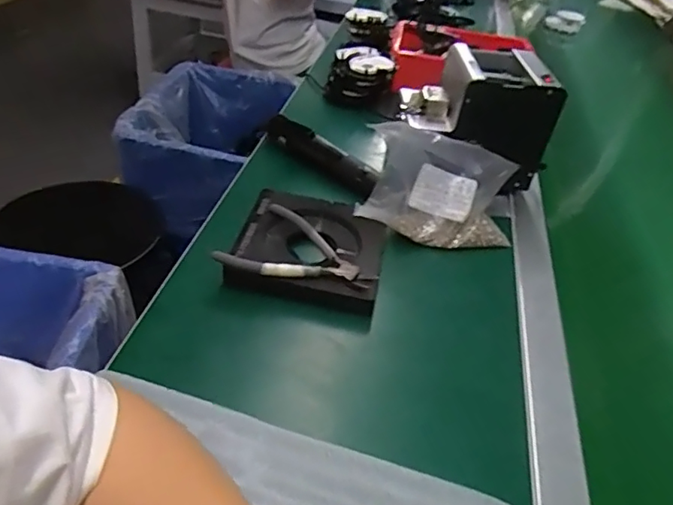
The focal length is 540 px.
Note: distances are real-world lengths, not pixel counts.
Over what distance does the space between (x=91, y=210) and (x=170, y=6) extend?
3.819ft

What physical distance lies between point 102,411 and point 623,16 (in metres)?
2.04

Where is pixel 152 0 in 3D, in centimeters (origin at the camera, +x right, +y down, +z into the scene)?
(-66.8, -91.1, 190.0)

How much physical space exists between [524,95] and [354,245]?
10.64 inches

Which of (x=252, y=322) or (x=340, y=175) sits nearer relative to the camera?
(x=252, y=322)

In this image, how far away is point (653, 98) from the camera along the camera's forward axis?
1.52 meters

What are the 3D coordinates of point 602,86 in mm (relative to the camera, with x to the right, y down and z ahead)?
(757, -477, 1597)

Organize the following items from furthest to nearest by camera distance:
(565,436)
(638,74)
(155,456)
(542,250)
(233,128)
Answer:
(638,74), (233,128), (542,250), (565,436), (155,456)

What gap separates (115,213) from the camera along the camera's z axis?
1095mm

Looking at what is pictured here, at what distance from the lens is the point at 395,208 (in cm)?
60.5

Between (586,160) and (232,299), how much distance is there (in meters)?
1.43

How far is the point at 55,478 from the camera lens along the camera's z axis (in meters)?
0.26

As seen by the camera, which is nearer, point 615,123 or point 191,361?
point 191,361

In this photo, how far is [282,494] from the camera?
1.207 feet

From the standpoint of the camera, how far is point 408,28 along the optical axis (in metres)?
0.97

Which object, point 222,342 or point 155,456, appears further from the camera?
point 222,342

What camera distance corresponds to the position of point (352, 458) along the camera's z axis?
400 mm

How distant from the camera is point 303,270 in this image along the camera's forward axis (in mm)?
514

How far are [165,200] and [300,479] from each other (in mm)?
816

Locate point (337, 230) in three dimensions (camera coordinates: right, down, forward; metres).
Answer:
(0.000, -0.025, 0.600)

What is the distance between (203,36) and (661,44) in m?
1.84

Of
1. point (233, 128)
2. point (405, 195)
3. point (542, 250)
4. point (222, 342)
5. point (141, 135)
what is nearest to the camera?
point (222, 342)

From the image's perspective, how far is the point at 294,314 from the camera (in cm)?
51.4
